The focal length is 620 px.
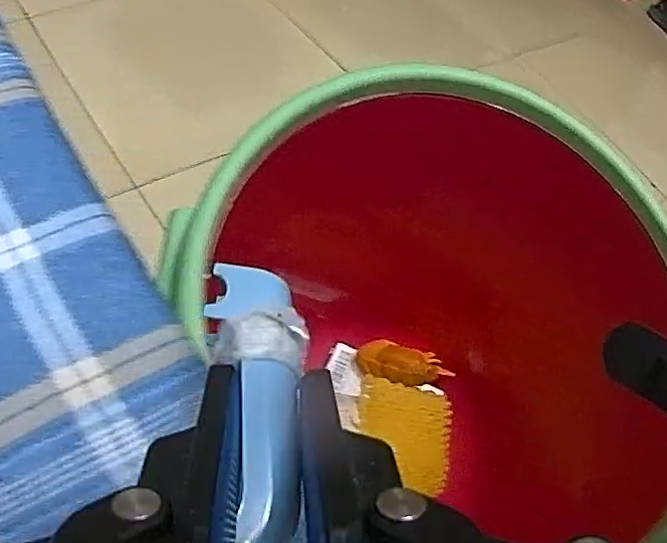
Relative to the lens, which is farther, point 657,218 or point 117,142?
point 117,142

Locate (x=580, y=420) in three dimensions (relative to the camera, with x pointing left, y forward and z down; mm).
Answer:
(-146, 337, 89)

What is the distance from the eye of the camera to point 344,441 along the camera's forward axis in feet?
0.32

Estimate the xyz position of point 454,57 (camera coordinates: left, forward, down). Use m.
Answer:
(-0.281, 1.327, -0.479)

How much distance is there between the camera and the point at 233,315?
133 mm

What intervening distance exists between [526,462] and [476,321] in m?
0.10

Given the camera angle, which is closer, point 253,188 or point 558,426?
point 253,188

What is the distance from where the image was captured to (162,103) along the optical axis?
1006 mm

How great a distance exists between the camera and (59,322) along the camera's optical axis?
15.8 centimetres

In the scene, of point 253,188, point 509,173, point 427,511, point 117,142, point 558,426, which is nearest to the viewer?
point 427,511

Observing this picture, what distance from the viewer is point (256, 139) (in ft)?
0.82

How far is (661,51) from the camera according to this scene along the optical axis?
5.753ft

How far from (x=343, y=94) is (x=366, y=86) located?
1.3 cm

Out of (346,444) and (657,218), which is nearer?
(346,444)

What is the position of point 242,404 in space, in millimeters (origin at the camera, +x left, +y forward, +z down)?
(17, 117, 26)

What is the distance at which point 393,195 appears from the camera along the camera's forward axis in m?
0.34

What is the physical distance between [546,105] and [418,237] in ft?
0.39

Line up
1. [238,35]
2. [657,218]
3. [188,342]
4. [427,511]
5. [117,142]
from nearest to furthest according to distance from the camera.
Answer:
[427,511] < [188,342] < [657,218] < [117,142] < [238,35]

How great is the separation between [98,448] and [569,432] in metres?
0.29

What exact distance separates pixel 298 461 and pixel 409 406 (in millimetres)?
320

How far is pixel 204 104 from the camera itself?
1029 millimetres

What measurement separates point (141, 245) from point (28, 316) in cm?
70.8

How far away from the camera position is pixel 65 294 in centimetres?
16.3
